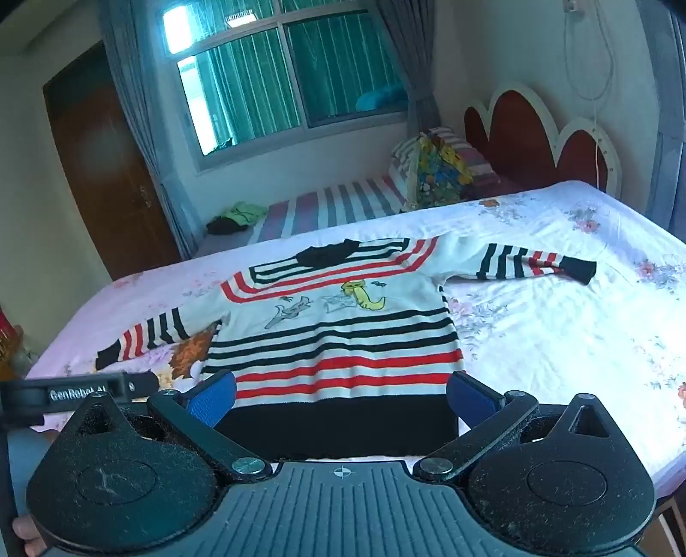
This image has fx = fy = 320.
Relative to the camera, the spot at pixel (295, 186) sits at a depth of 2.2 m.
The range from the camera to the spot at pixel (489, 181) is 1.5 m.
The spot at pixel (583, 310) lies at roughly 0.4 m from the camera.
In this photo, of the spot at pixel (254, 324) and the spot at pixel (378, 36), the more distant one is the spot at pixel (378, 36).
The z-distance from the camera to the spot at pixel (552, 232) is 0.6 m.
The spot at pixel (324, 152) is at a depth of 2.1 m.
